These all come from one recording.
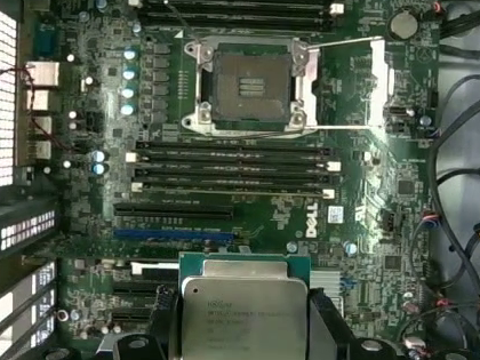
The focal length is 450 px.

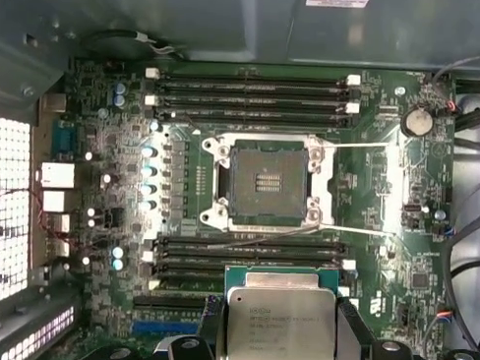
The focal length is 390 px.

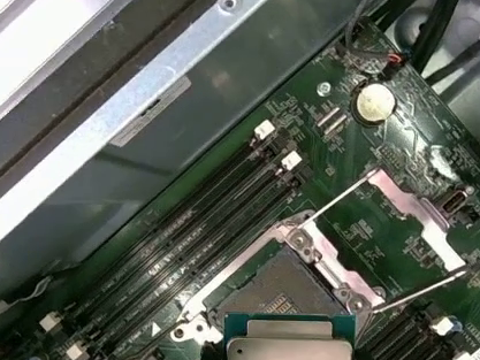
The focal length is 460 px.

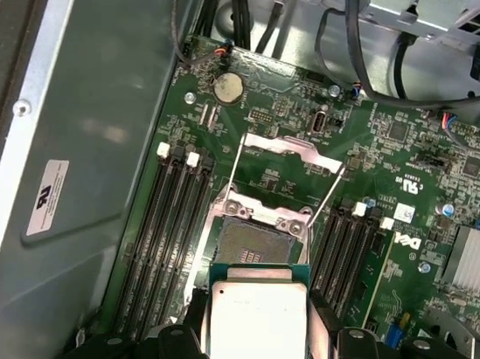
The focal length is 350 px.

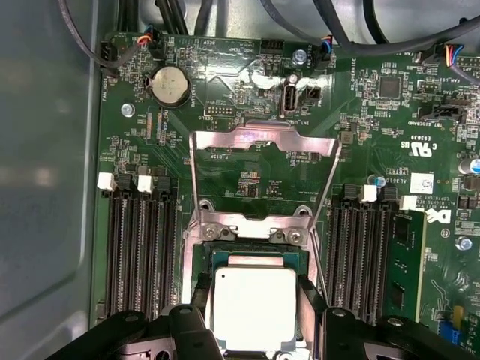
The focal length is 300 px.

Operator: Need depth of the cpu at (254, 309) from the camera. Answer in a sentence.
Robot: I'd say 6.0in.
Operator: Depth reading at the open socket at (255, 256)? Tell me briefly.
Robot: Looks like 6.1in.
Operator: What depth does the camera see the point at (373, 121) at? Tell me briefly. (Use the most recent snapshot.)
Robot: Roughly 6.6in.
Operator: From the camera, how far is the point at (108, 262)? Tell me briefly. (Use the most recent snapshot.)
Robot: Close to 6.6in.
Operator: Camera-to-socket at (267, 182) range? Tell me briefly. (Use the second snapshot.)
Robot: Roughly 11.8in from the viewpoint.
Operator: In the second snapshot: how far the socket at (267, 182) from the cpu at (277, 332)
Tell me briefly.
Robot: ~6.3in
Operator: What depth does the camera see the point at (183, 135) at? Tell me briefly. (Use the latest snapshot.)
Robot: About 6.7in.
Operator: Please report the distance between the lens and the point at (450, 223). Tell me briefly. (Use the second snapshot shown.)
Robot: Depth: 11.3in.
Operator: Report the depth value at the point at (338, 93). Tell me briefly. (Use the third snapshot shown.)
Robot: Depth: 9.8in.
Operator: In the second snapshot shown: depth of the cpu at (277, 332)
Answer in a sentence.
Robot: It's 5.9in away.
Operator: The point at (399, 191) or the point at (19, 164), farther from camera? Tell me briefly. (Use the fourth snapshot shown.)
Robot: Farther: the point at (399, 191)
